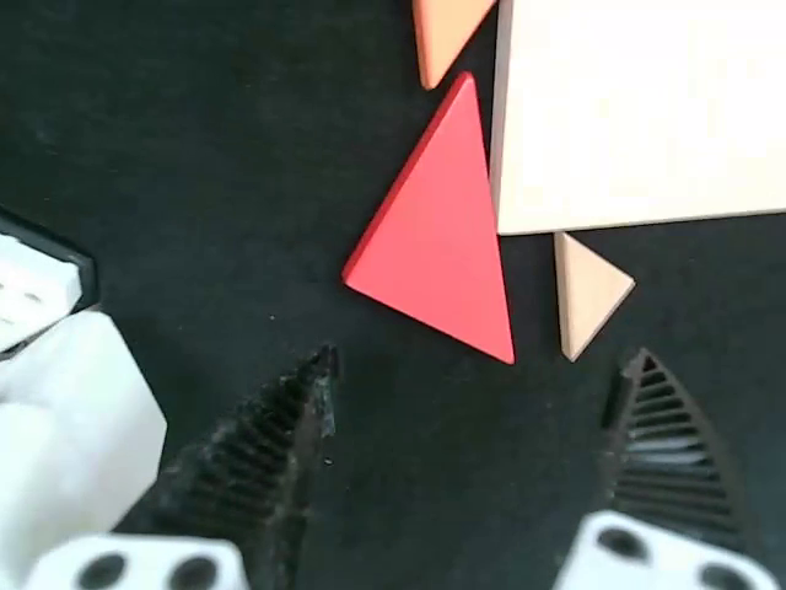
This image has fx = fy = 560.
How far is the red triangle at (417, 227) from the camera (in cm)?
17.3
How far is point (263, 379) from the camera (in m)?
0.184
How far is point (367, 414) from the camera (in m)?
0.203
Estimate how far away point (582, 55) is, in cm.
16.0
